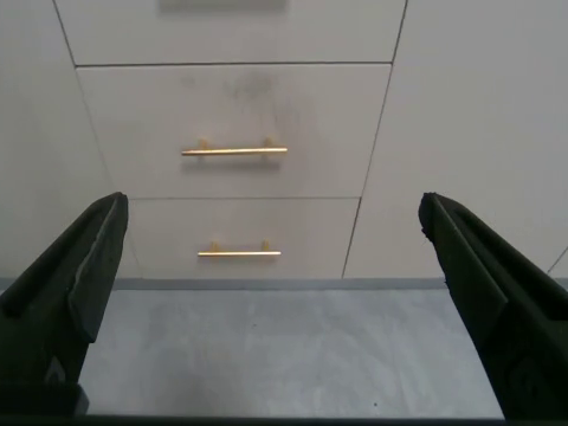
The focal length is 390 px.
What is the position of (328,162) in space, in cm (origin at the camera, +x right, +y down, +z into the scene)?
(6.7, -7.8, 60.7)

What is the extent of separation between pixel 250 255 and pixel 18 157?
1.390 feet

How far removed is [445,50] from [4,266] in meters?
0.878

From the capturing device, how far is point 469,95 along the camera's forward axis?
1.792 ft

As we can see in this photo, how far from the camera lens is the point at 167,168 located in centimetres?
59.1

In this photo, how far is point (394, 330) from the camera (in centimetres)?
77.1

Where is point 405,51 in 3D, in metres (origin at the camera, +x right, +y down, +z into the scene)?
(0.149, -0.201, 0.493)

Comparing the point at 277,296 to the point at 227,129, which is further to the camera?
the point at 277,296

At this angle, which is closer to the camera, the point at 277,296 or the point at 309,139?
the point at 309,139

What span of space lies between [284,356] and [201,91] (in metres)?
0.497

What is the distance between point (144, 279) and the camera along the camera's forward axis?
0.801 meters

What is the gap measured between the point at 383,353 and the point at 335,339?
0.091 meters

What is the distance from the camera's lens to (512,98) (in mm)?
555

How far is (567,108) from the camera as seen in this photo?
1.869 ft

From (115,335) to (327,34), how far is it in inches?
25.66

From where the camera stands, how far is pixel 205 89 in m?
0.503

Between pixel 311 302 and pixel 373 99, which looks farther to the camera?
pixel 311 302

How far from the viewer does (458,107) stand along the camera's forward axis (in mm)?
559

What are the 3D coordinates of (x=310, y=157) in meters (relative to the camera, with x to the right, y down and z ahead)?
(0.039, -0.084, 0.599)

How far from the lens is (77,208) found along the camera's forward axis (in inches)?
24.95

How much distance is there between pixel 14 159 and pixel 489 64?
0.682m
